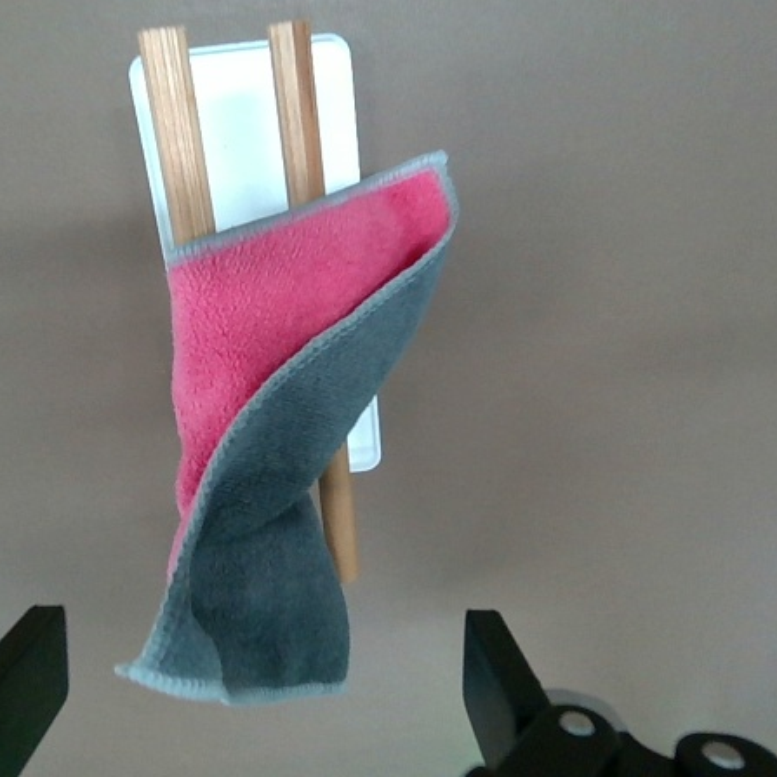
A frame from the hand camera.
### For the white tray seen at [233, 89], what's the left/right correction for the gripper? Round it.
Best guess: 3 centimeters to the left.

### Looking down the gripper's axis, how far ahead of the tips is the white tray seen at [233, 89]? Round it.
18 centimeters from the fingertips.

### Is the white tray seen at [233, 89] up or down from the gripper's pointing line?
Move up.

